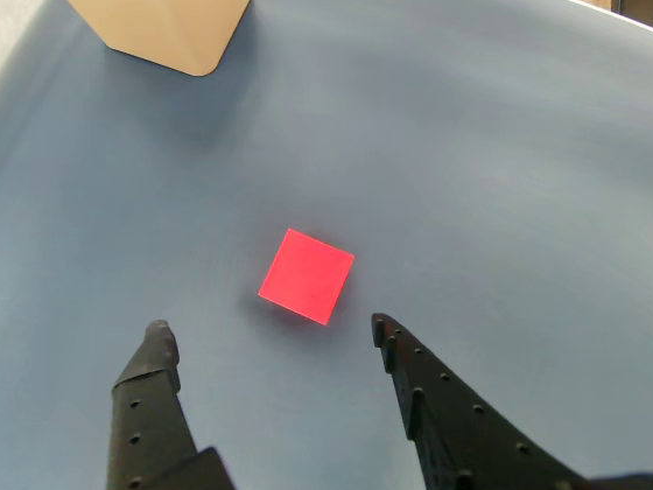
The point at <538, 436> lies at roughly 0.187 m from the camera.
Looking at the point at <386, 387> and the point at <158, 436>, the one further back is the point at <386, 387>.
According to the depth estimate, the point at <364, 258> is 0.199 m from the camera.
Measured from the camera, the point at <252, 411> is 0.185 m away.
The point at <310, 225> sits 0.200 m from the camera.
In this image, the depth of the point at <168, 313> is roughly 0.191 m.
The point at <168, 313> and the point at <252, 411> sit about 0.083 m from each other.
